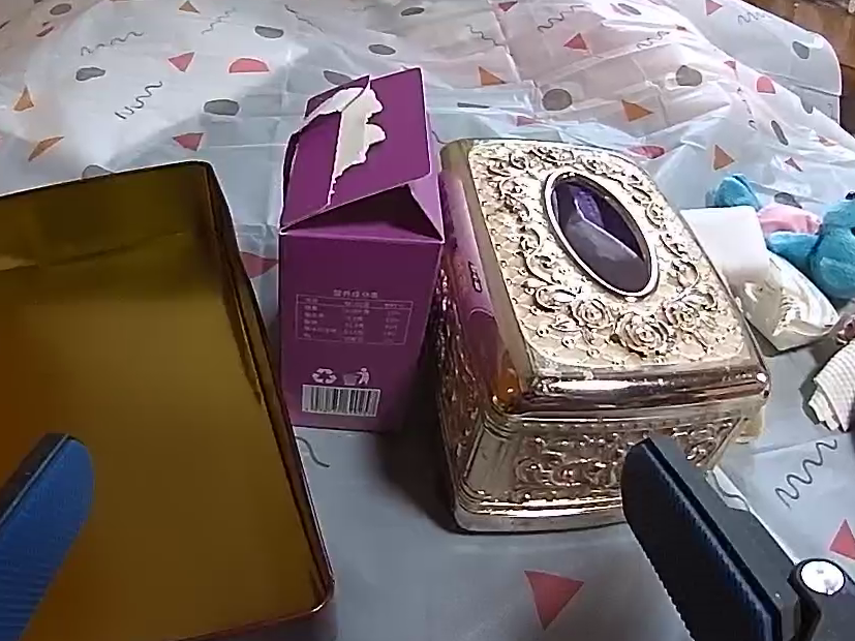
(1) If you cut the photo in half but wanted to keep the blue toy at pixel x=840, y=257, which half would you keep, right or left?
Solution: right
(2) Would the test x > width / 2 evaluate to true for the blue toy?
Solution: yes
